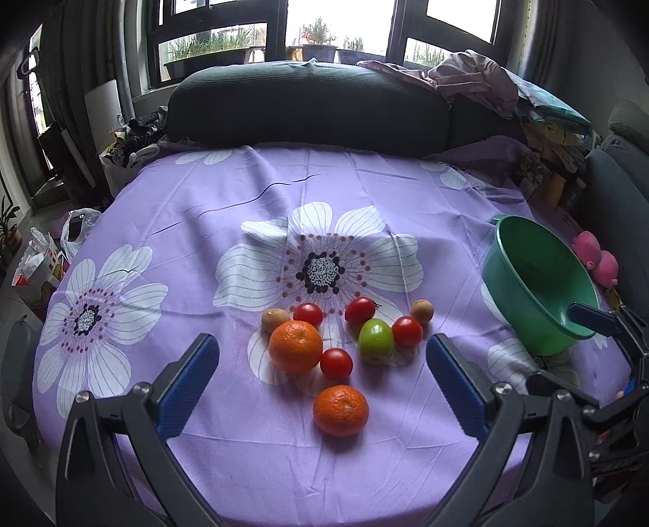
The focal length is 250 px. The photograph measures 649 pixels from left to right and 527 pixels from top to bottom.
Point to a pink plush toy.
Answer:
(594, 258)

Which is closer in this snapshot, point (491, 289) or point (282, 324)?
point (282, 324)

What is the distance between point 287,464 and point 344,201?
333 millimetres

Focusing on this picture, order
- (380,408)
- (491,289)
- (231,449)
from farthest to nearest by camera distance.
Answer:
(491,289) → (380,408) → (231,449)

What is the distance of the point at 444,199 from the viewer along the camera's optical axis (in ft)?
1.36

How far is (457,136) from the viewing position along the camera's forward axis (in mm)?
537

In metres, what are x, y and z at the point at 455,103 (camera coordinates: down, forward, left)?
(-0.442, 0.502, -0.354)

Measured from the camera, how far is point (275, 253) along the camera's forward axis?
270mm

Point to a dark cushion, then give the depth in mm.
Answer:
(308,105), 494 mm

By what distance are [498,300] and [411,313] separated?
0.10 meters

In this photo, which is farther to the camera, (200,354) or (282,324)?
(282,324)

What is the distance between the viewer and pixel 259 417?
158mm

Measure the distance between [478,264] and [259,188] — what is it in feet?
1.15

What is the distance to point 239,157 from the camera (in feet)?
1.51

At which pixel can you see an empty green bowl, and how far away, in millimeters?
(535, 283), 288 millimeters

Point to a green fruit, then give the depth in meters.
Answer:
(375,341), 0.202 meters

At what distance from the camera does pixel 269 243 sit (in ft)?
0.89

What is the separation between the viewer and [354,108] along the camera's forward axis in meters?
0.50

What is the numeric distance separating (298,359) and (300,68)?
633mm

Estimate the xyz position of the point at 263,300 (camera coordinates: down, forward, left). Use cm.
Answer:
(3.5, 24.7, 6.4)

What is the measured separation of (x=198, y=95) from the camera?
1.510ft
